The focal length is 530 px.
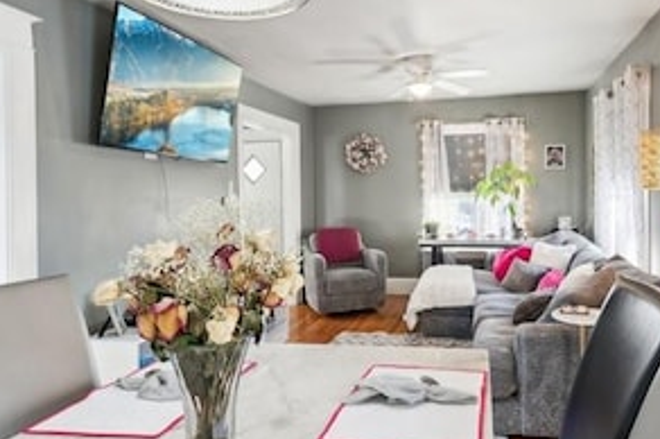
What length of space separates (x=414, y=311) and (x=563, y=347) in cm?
172

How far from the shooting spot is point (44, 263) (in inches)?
115

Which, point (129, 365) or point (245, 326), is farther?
point (129, 365)

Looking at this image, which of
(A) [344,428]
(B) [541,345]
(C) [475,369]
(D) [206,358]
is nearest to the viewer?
(D) [206,358]

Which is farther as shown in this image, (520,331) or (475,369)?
(520,331)

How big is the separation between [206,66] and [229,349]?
3020mm

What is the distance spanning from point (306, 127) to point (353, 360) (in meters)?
5.21

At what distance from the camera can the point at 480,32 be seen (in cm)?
358

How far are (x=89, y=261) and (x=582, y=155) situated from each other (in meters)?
5.08

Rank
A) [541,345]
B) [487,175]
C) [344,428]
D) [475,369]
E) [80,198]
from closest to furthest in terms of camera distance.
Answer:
[344,428] < [475,369] < [541,345] < [80,198] < [487,175]

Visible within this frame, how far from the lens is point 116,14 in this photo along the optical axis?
3.02m

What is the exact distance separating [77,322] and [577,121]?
568 centimetres

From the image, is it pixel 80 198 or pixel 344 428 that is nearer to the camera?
pixel 344 428

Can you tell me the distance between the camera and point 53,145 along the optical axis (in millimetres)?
2986

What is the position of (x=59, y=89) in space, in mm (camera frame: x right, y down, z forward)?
(-1396, -695, 3027)

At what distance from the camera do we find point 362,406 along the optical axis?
135 cm

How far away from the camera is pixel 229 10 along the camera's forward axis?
1423 millimetres

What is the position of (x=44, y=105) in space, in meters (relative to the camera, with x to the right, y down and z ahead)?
(-1.42, -0.59, 2.93)

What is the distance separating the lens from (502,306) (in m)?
3.81

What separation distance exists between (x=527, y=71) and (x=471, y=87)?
0.81 m

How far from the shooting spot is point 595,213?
17.1ft

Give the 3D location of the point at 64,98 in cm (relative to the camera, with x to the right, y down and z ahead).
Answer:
(-138, -65, 305)

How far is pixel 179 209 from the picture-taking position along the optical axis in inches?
162
